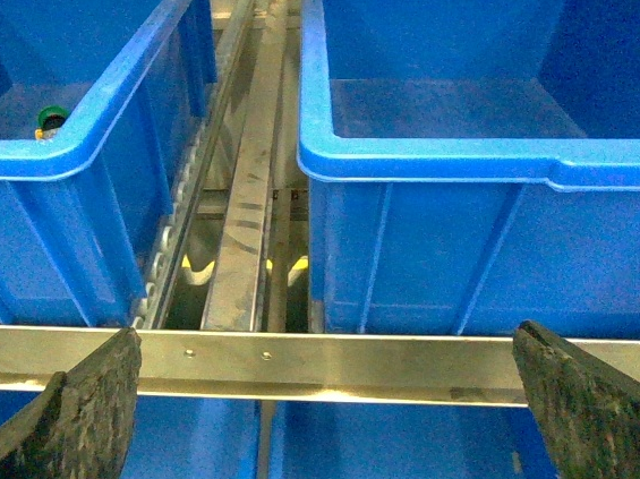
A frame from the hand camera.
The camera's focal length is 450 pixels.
[request] Give the two-axis move, ignoring depth, that centers the gripper on the steel rail @ (255, 359). Reply in plain English.
[reply] That's 2.2 cm left and 15.6 cm down.
[request] distance from fingertips to the roller track @ (181, 222)? Reply in plain English.
[reply] Roughly 32.6 cm.
[request] Would the steel rail @ (255, 359) remain out ahead of the end effector after it moves 8.9 cm forward? Write 1 for yes and 0 for no.
[reply] 1
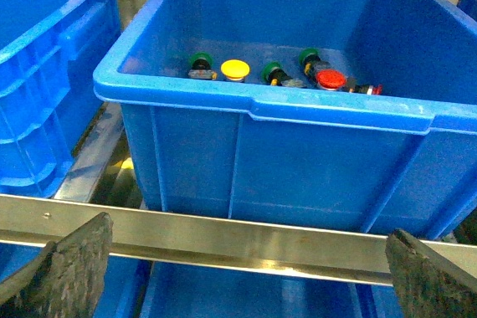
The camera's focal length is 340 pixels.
[request] distance from fingertips to the steel rail? Reply in plain English.
[reply] Roughly 22.2 cm.
